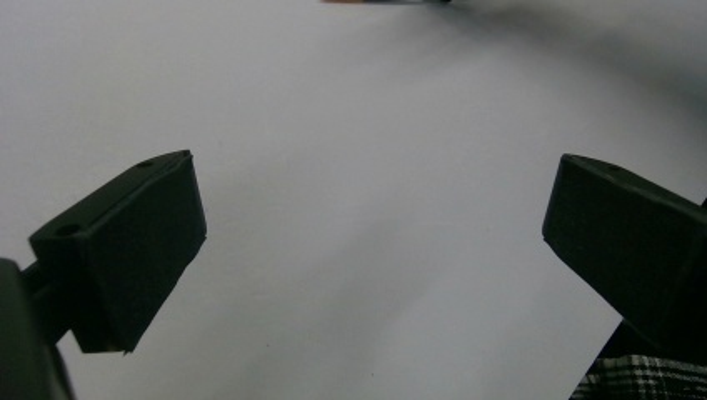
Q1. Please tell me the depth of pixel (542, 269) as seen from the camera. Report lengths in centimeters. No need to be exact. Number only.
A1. 19

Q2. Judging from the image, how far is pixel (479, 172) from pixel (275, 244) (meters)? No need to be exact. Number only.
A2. 0.13

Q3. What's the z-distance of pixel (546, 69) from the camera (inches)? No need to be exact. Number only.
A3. 12

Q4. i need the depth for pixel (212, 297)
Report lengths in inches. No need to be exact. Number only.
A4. 6

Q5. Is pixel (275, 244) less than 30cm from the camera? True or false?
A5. true

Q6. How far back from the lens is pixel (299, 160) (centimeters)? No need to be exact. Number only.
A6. 21

